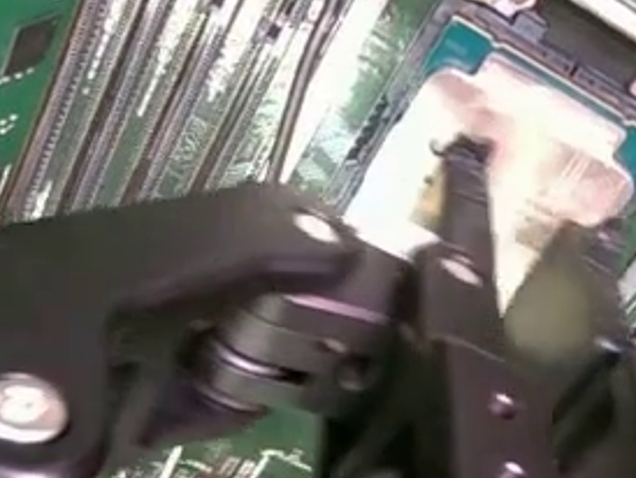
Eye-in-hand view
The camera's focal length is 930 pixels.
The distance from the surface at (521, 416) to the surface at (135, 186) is 11.0 centimeters.
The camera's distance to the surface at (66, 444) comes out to 6.8 centimeters.
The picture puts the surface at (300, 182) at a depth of 17.5 centimeters.
